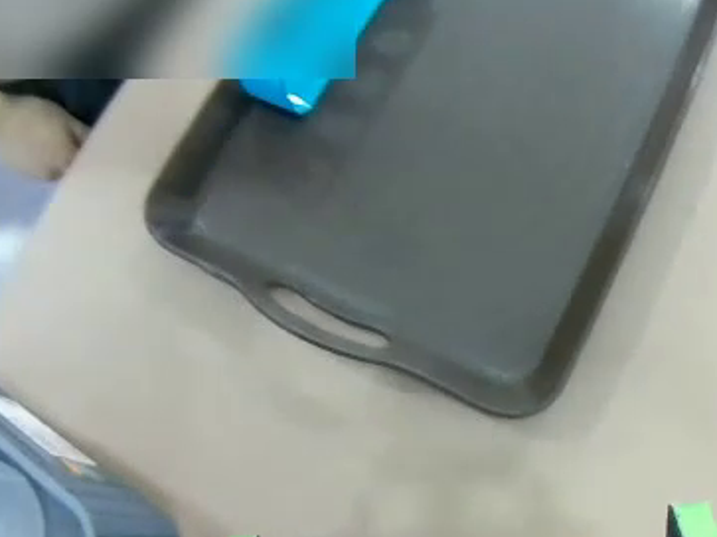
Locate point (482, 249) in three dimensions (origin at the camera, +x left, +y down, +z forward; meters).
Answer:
(-0.076, -0.012, 0.435)

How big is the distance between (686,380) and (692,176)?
0.135m

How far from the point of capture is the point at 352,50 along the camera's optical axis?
1.596 ft

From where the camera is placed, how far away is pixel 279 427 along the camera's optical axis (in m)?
0.426

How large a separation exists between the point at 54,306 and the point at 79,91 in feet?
0.912

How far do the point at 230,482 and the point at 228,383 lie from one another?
61mm

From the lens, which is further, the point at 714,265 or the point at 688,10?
the point at 688,10

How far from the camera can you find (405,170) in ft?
1.508

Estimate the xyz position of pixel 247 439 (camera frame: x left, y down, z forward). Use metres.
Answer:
(0.068, 0.103, 0.427)

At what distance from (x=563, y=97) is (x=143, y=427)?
35.0 cm

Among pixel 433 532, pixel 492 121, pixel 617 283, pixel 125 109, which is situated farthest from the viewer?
pixel 125 109

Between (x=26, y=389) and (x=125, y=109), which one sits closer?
(x=26, y=389)

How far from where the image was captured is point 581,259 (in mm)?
423

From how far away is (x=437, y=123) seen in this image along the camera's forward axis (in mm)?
467

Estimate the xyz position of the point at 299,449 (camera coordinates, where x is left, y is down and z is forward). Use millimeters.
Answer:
(36, 108, 420)

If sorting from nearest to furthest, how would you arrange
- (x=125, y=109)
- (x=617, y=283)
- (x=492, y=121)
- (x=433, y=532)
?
(x=433, y=532) < (x=617, y=283) < (x=492, y=121) < (x=125, y=109)

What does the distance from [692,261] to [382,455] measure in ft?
0.742

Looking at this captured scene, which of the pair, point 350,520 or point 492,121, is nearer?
point 350,520

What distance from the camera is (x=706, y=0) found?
46.0 cm

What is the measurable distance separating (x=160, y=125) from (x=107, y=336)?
0.158 meters

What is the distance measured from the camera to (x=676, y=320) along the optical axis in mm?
405

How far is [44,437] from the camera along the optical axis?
1.336 feet

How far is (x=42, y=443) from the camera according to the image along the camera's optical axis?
390 millimetres
